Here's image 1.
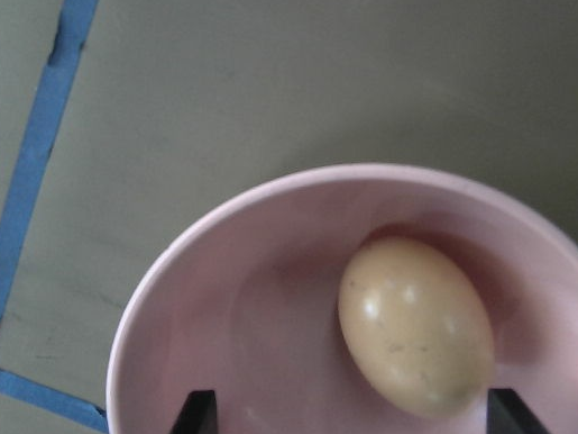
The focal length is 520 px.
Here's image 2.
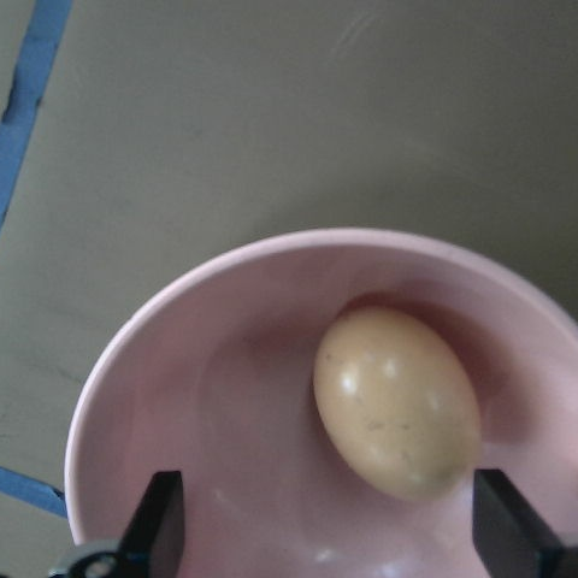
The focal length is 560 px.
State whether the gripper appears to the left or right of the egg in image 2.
left

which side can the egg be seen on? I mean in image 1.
right

